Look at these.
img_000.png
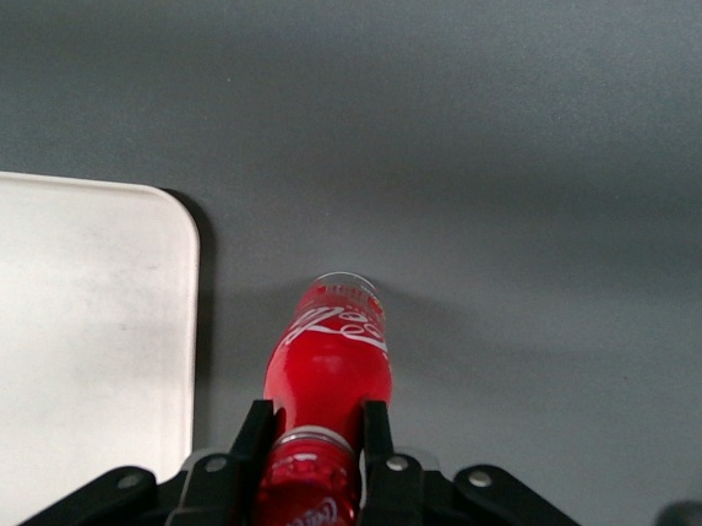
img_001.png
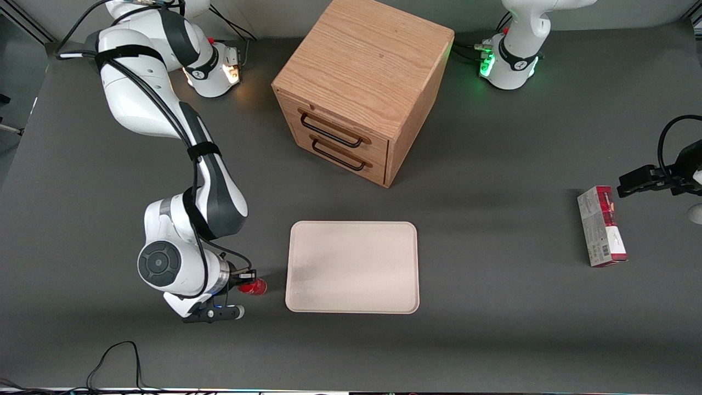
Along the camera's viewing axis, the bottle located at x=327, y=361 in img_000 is 15.7 centimetres out.
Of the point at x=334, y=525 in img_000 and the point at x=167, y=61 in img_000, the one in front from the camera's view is the point at x=334, y=525 in img_000.
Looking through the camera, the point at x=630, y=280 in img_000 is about 29.1 centimetres away.
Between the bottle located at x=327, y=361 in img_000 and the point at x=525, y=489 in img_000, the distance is 7.5 centimetres.
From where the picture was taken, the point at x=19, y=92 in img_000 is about 26.9 centimetres away.
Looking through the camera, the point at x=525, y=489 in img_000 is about 9.8 centimetres away.
